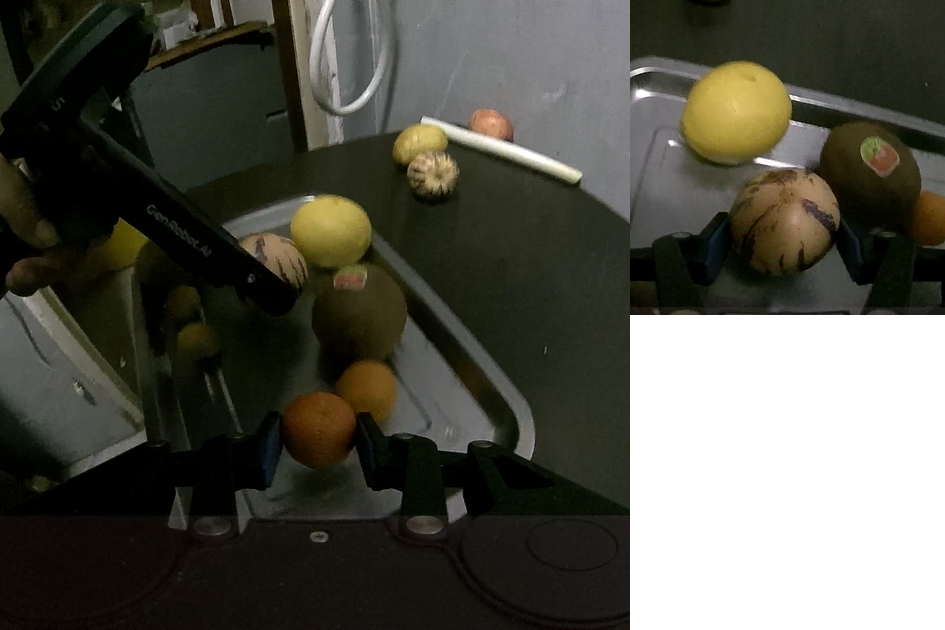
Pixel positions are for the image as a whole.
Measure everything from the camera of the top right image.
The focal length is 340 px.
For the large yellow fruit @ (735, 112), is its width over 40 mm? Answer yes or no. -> Yes
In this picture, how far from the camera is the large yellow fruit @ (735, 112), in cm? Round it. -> 17 cm
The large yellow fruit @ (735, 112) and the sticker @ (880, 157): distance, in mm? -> 83 mm
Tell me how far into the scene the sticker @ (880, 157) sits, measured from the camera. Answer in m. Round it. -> 0.18 m
